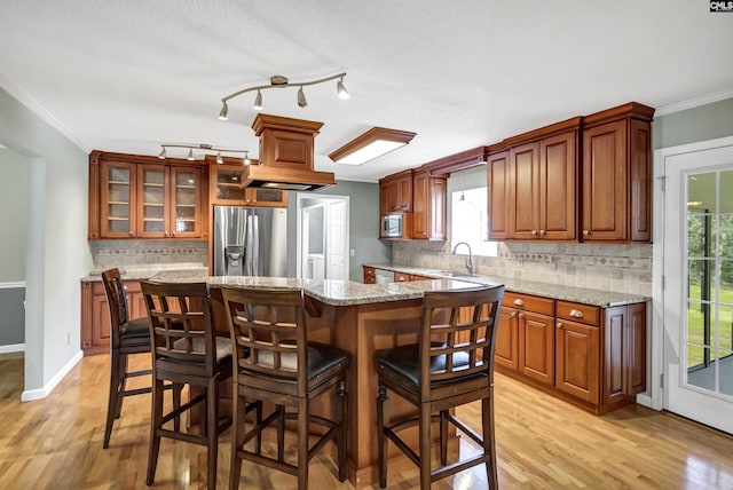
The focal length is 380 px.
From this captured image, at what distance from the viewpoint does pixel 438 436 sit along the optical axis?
7.62ft

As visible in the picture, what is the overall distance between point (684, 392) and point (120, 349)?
3.93 m

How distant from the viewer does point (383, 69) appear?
90.4 inches

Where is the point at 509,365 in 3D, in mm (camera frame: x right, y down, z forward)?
(1330, 1127, 3520)

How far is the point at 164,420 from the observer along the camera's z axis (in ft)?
6.59

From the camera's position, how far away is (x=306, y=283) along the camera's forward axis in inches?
97.8

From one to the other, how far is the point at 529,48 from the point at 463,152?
8.03 ft

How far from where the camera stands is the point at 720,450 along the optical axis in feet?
7.79

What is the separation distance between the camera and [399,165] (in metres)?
5.20

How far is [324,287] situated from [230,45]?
1.42 m

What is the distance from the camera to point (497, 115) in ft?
10.3

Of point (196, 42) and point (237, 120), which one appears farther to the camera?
point (237, 120)

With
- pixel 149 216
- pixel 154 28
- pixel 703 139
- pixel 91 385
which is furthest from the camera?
pixel 149 216

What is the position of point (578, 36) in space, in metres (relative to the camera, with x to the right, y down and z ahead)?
(1.08, -1.06, 1.91)

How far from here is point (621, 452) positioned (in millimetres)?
2340

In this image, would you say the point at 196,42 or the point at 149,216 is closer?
the point at 196,42

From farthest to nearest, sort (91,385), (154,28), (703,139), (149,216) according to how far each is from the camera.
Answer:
(149,216) > (91,385) > (703,139) > (154,28)

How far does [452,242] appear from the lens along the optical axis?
17.1 ft

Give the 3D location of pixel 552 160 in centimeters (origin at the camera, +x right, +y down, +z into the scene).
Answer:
(169, -76, 342)

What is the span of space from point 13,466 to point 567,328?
3.76 m

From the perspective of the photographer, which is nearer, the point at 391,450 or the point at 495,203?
the point at 391,450

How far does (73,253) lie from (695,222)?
5544mm

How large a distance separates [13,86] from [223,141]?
1702 mm
